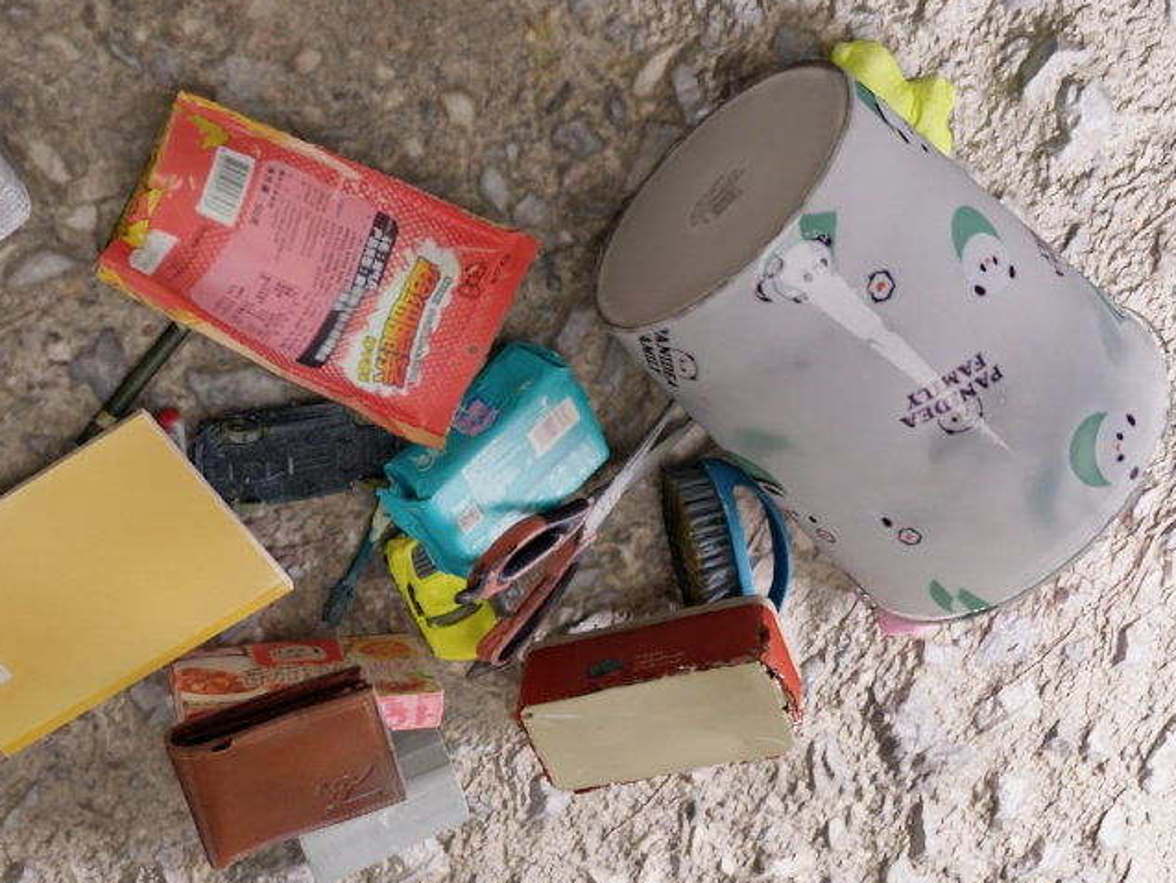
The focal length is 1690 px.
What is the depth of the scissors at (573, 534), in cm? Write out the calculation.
Edge pixels: (683, 414), (471, 666)
Physical size across the line of sight ≈ 19.5 cm
Apparent size = √((683 − 471)² + (666 − 414)²) = 329 px
Depth = focal length × physical size / apparent size = 1690 × 19.5 / 329 = 100.2 cm
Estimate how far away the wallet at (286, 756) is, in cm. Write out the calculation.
Edge pixels: (184, 799), (386, 725)
Physical size across the line of sight ≈ 12.2 cm
Apparent size = √((386 − 184)² + (799 − 725)²) = 215 px
Depth = focal length × physical size / apparent size = 1690 × 12.2 / 215 = 95.9 cm
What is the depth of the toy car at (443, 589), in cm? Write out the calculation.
Edge pixels: (382, 546), (484, 638)
Physical size across the line of sight ≈ 8.4 cm
Apparent size = √((484 − 382)² + (638 − 546)²) = 137 px
Depth = focal length × physical size / apparent size = 1690 × 8.4 / 137 = 103.6 cm
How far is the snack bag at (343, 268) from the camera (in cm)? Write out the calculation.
Edge pixels: (139, 180), (491, 348)
Physical size across the line of sight ≈ 20.3 cm
Apparent size = √((491 − 139)² + (348 − 180)²) = 390 px
Depth = focal length × physical size / apparent size = 1690 × 20.3 / 390 = 88.0 cm
